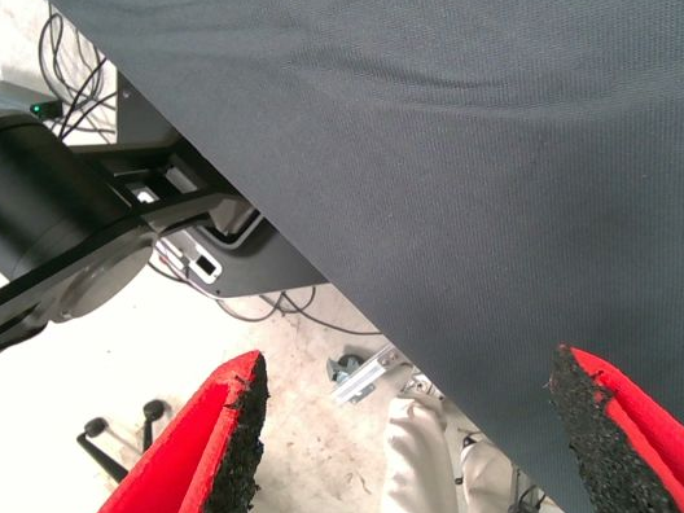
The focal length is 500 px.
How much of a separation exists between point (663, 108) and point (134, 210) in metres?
0.482

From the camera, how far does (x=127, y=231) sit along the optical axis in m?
0.466

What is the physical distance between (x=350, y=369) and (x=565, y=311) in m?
1.215

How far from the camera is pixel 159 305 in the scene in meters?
1.622

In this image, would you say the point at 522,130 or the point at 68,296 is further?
the point at 68,296

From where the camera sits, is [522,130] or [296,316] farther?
[296,316]

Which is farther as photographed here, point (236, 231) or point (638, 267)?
point (236, 231)

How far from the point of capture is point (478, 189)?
16.0cm

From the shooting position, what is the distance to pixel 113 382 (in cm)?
186.6

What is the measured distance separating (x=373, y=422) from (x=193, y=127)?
4.660 feet

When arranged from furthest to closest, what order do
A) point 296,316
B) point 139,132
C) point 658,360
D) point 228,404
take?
point 296,316, point 139,132, point 658,360, point 228,404

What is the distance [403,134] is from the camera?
0.530 feet

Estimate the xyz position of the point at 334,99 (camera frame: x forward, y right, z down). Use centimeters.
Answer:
(16.5, -0.2, -5.2)

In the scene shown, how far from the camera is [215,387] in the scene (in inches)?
3.29

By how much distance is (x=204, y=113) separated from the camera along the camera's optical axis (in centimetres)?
18.4

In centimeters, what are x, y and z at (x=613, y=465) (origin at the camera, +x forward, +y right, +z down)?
(7.6, 4.2, 3.3)

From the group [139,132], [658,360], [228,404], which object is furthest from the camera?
[139,132]

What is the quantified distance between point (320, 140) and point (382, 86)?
0.029 meters

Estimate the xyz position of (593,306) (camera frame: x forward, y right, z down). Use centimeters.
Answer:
(16.2, 8.4, 1.7)

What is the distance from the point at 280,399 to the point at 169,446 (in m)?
1.592

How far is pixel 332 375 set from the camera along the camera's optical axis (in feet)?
4.505

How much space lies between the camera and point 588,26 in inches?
5.16

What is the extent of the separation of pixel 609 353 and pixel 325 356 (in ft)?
4.333
